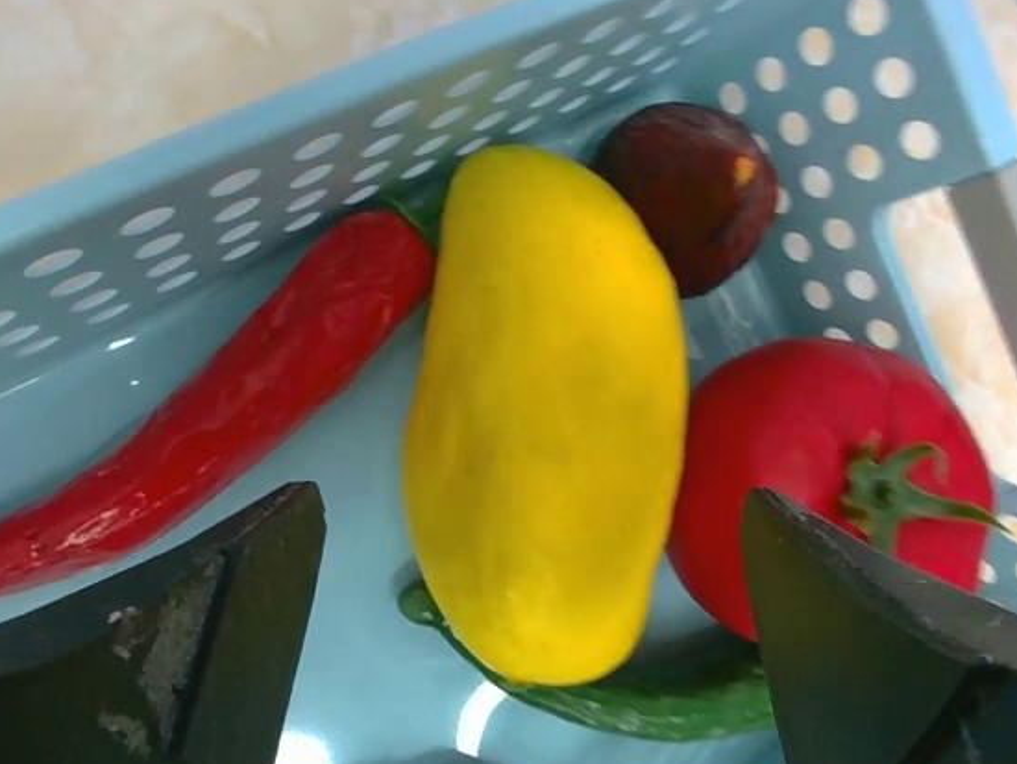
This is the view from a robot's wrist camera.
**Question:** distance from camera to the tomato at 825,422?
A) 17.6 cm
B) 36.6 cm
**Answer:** A

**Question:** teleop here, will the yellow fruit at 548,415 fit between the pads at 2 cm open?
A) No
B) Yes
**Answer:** A

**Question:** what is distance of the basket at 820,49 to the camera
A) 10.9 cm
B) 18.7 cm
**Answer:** B

